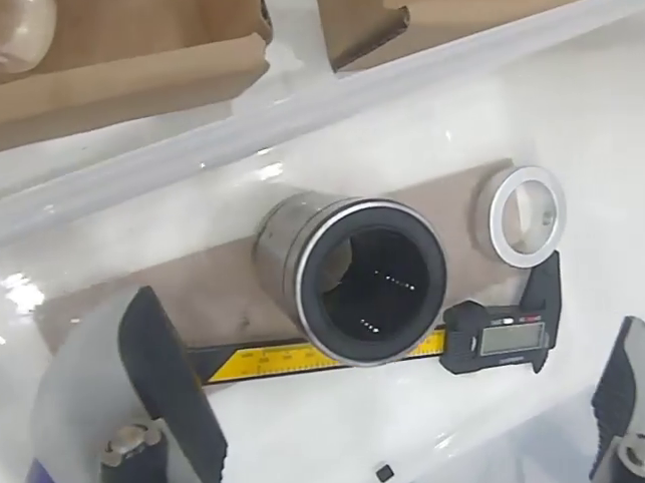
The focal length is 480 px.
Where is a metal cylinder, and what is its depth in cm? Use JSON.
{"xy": [355, 271], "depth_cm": 20.3}
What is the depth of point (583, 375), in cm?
30.8
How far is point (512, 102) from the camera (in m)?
0.235
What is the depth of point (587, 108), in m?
0.257
